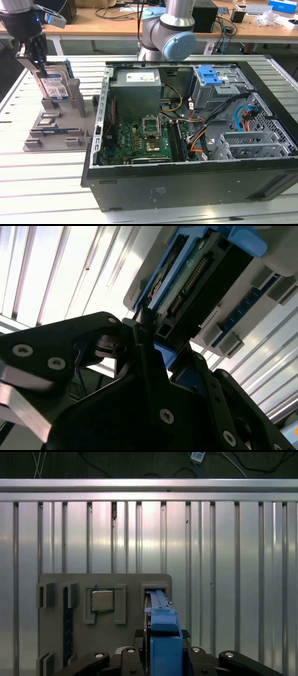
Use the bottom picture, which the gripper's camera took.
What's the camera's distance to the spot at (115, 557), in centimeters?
It's about 29.8cm away.
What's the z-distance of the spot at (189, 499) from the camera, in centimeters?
Its depth is about 29.8cm.
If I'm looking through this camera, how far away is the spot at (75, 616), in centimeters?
Its depth is about 28.8cm.
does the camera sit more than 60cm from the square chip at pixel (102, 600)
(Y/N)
N
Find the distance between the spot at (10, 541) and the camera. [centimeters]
It's 29.6cm away.
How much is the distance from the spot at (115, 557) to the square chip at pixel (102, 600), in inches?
Around 2.8in.
